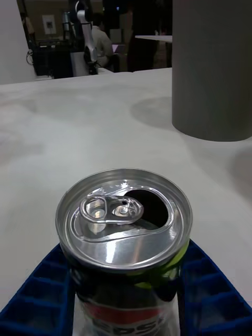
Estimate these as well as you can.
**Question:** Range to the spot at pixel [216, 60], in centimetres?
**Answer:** 27.7 centimetres.

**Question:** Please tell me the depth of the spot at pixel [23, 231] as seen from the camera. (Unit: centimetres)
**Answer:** 19.6 centimetres.

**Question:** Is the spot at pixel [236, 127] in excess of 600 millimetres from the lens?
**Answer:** No.

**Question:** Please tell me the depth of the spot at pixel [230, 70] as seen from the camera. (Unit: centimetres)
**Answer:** 27.8 centimetres.

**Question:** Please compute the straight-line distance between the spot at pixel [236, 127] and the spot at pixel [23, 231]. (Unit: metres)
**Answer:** 0.330 metres.

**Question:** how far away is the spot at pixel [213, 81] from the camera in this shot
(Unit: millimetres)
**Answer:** 293 millimetres.

